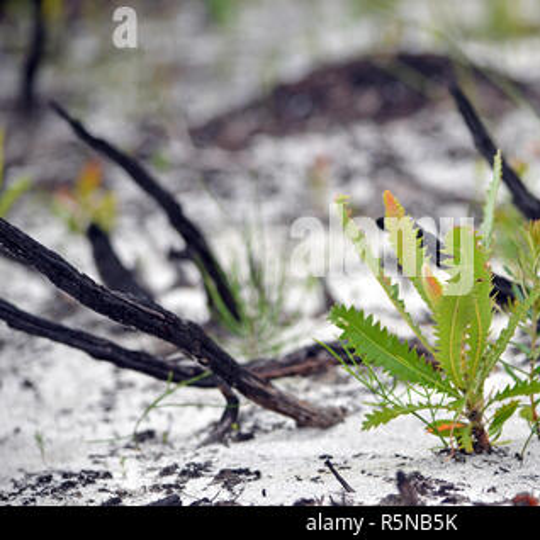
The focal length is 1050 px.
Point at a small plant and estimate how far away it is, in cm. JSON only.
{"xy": [455, 330], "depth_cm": 72.1}
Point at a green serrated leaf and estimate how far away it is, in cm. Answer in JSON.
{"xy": [377, 270], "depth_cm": 74.2}
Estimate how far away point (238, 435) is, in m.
0.865
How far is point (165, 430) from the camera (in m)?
0.909
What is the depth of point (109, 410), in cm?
95.5
